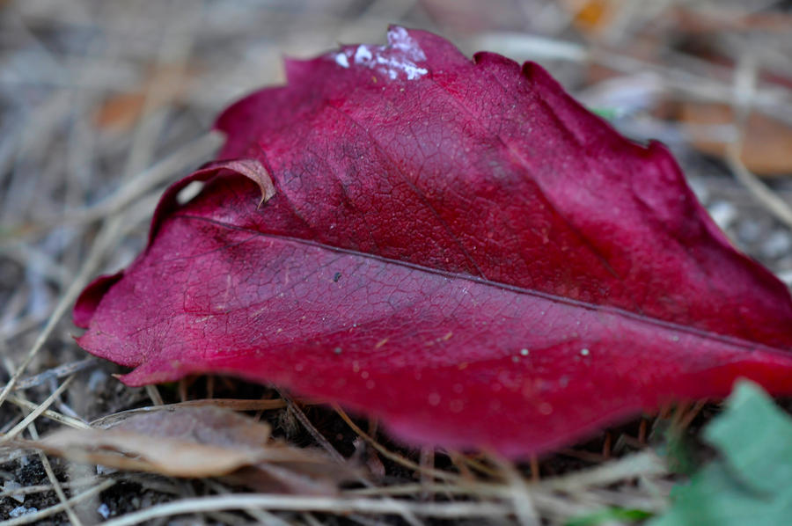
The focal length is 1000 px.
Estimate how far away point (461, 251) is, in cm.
8.8
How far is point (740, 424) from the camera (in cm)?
7.4
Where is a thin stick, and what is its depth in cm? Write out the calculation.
Pixel: (391, 453)
Edges: (333, 408), (458, 479)
Apparent size = sqrt((458 - 333)**2 + (479 - 408)**2) = 144 px
Real size ~ 1.3 cm
Distance from the camera = focal length * real size / apparent size = 1000 * 1.3 / 144 = 9.0 cm
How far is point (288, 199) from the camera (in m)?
0.092
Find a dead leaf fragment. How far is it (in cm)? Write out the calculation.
Pixel: (201, 449)
Edges: (26, 443), (351, 470)
Apparent size = sqrt((351 - 26)**2 + (470 - 443)**2) = 326 px
Real size ~ 2.8 cm
Distance from the camera = focal length * real size / apparent size = 1000 * 2.8 / 326 = 8.6 cm
